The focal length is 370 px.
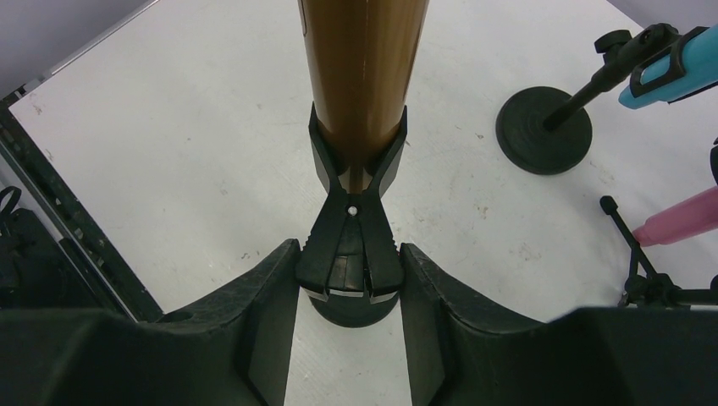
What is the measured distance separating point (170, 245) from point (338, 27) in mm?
419

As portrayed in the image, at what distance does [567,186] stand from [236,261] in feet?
1.338

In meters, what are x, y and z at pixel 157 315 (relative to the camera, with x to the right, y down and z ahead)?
(-0.228, 0.129, 0.418)

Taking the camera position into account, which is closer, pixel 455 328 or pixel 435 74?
pixel 455 328

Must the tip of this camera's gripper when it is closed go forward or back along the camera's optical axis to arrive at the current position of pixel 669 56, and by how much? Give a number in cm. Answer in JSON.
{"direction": "forward", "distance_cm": 10.4}

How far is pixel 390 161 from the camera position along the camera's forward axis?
148 mm

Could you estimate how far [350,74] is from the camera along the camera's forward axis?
104mm

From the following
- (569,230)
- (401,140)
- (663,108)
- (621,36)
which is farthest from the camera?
(663,108)

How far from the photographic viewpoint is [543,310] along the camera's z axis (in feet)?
1.351

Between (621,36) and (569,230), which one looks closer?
(621,36)

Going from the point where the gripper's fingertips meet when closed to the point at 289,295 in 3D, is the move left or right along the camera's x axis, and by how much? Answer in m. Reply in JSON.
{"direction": "left", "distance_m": 0.019}

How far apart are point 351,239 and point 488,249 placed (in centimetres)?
33.6

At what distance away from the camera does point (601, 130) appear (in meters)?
0.461

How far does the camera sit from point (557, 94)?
0.455 m

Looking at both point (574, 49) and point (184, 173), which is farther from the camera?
point (574, 49)

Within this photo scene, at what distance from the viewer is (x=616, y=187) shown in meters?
0.444

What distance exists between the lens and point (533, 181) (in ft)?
1.468

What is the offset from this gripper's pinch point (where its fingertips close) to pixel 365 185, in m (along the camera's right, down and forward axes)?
(0.007, -0.025, 0.011)

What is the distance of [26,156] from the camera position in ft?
1.543

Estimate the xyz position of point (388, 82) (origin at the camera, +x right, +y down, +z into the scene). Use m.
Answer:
(0.010, -0.036, 0.111)

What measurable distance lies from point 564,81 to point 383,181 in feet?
1.466

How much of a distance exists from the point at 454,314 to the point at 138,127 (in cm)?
51.3

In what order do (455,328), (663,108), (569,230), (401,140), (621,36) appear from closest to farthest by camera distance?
1. (455,328)
2. (401,140)
3. (621,36)
4. (569,230)
5. (663,108)

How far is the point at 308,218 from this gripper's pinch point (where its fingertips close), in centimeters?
29.6

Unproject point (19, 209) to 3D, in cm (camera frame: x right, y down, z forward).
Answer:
(-40.7, 0.8, 43.9)

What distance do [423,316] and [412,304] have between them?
0.052 feet

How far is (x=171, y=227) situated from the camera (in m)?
0.440
